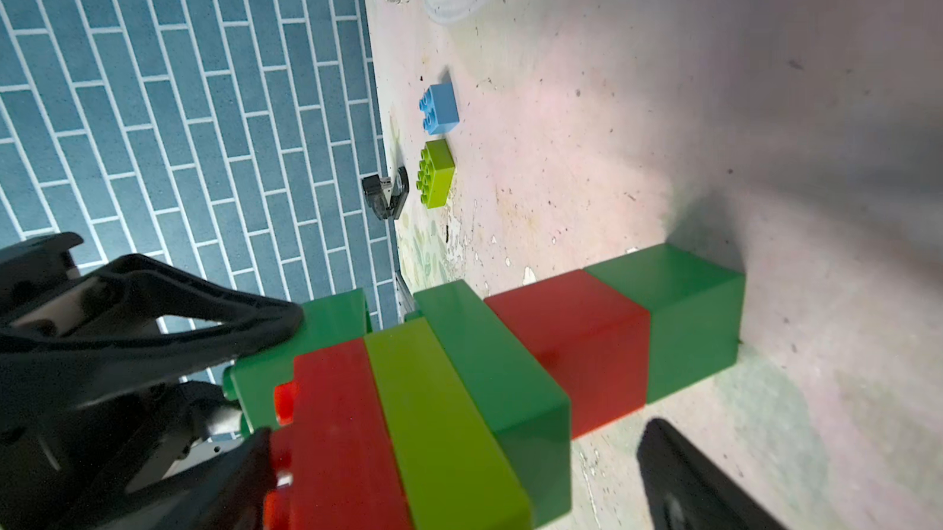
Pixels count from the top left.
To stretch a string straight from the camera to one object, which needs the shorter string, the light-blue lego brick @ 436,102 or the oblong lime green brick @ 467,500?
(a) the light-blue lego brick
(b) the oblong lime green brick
(b) the oblong lime green brick

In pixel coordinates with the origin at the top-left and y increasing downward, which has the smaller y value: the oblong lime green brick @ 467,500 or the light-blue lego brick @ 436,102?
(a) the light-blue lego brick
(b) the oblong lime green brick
(a) the light-blue lego brick

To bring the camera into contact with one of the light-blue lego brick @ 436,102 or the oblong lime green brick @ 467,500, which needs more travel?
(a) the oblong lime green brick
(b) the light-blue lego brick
(b) the light-blue lego brick

